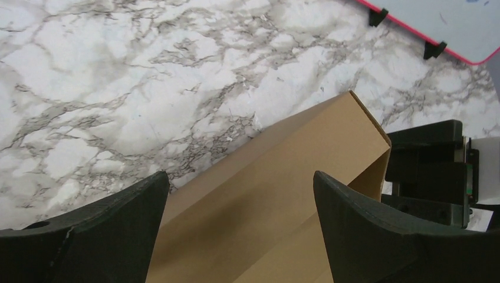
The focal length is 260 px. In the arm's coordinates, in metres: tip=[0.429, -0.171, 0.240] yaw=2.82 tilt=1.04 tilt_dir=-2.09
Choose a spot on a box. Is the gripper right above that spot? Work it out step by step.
Box: pixel (240, 235)
Spot straight below the gripper: (221, 177)
Offset right in the picture ≈ 0.012 m
Offset up in the picture ≈ -0.041 m
Picture right, in the arm's axes = (cos(yaw), sin(yaw)) = (cos(2.82), sin(2.82)) = (-0.949, 0.316)
Picture up, in the arm's axes = (-sin(yaw), cos(yaw)) = (-0.316, -0.949)
Move = offset right × picture right + offset up × picture up = 0.012 × (-0.949, 0.316) + (-0.041) × (-0.316, -0.949) = (0.002, 0.043) m
New position = tip + move = (0.429, -0.171) + (0.002, 0.043) = (0.431, -0.128) m
Distance to move = √(0.002² + 0.043²) = 0.043 m
Lined up (within 0.02 m)? 0.043 ≥ 0.02, so no
